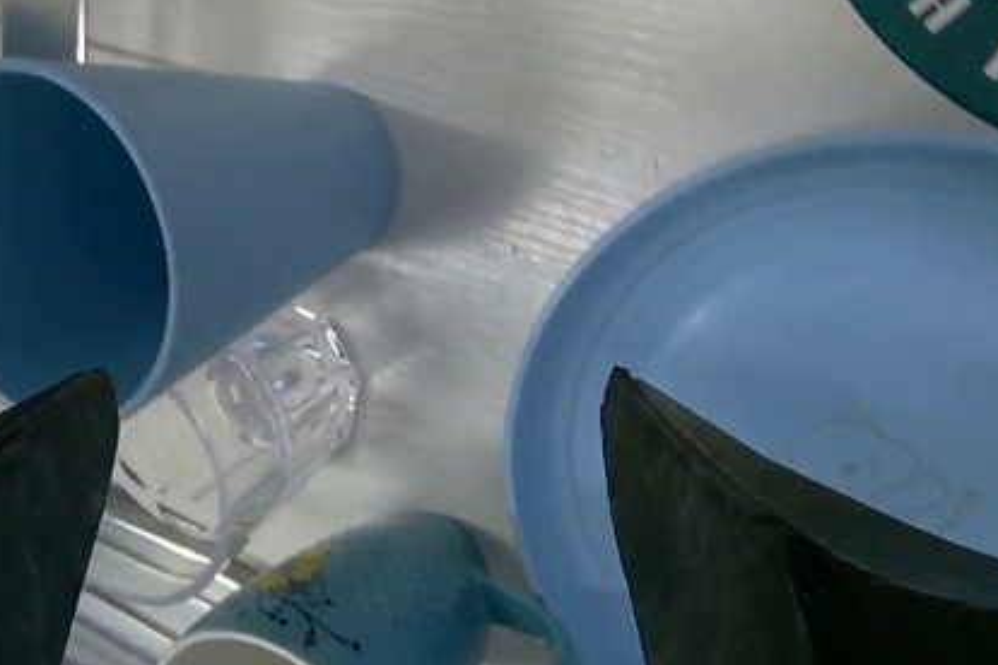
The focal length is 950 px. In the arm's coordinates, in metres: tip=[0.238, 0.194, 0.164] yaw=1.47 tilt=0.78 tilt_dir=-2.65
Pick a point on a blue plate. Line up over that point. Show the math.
Blue plate: at (902, 314)
Spot straight below the gripper: (603, 242)
Error right in the image: about 0.074 m
Error up in the image: about -0.016 m
Image right, in the arm's axes = (cos(yaw), sin(yaw)) = (cos(1.47), sin(1.47)) = (0.101, 0.995)
Image up, in the arm's axes = (-sin(yaw), cos(yaw)) = (-0.995, 0.101)
Move = error right * image right + error up * image up = 0.074 * (0.101, 0.995) + (-0.016) * (-0.995, 0.101) = (0.023, 0.072) m
Goal = tip + move = (0.238, 0.194) + (0.023, 0.072) = (0.261, 0.266) m
Length of the move = sqrt(0.023^2 + 0.072^2) = 0.076 m
Lined up before the move (within 0.02 m)? 0.076 >= 0.02, so no
